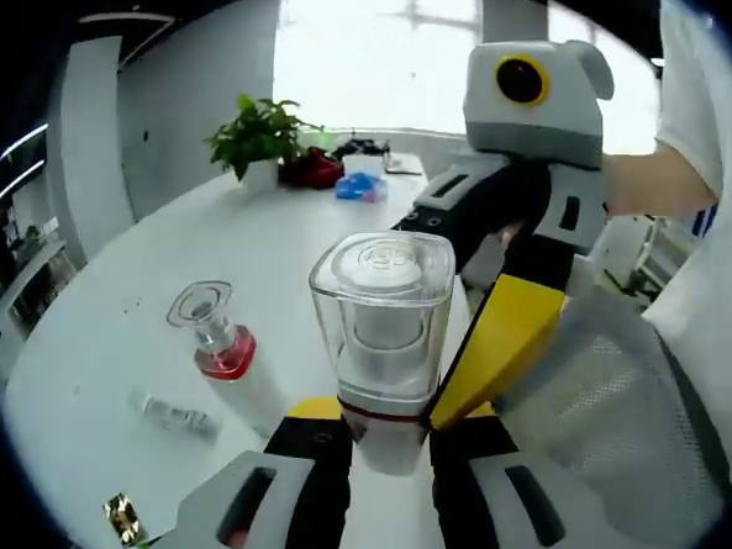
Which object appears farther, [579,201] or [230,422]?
[230,422]

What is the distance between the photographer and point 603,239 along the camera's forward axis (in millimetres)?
65

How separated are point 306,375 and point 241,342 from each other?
0.484ft

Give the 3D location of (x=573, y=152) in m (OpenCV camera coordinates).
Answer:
(0.094, -0.058, 0.082)

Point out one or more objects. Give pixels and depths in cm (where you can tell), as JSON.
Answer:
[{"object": "clear-capped bottle", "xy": [383, 337]}, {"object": "green plant", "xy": [258, 133], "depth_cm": 71.6}, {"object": "bare forearm", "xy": [653, 183]}, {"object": "small clear tube", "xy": [174, 412]}, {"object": "pink bottle", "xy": [215, 337], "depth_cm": 12.6}]

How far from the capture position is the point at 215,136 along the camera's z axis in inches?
27.03

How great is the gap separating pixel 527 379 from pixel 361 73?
2.300 m

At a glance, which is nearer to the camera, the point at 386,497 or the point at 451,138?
the point at 386,497

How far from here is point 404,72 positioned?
1.653 metres

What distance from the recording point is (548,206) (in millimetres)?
85

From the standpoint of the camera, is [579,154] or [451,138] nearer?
[579,154]

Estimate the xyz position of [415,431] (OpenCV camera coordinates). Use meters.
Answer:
(0.016, 0.051, 0.074)

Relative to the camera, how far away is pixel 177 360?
10.73 inches

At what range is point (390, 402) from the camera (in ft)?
0.224

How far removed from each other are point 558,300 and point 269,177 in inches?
36.47

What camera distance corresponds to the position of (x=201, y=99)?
169.7 cm

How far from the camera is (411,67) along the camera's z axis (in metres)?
1.621

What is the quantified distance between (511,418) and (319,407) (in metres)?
0.229
